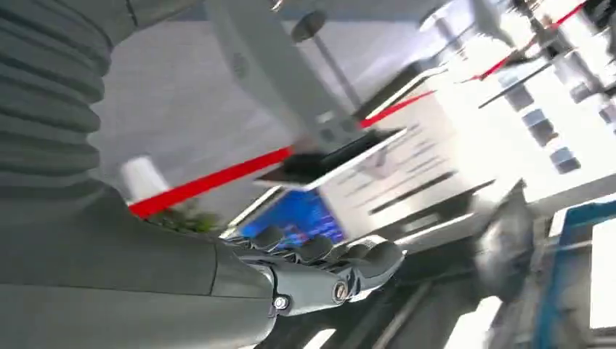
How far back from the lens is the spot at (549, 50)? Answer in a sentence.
That's 1.34 meters.

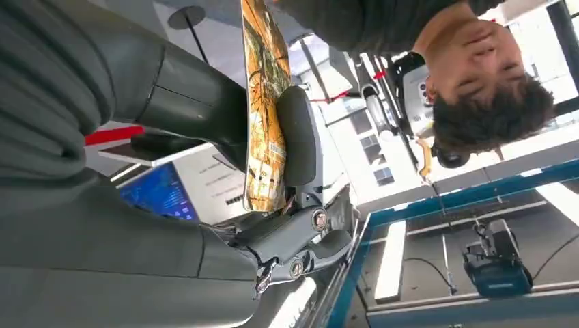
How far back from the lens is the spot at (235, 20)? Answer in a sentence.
That's 2.62 meters.

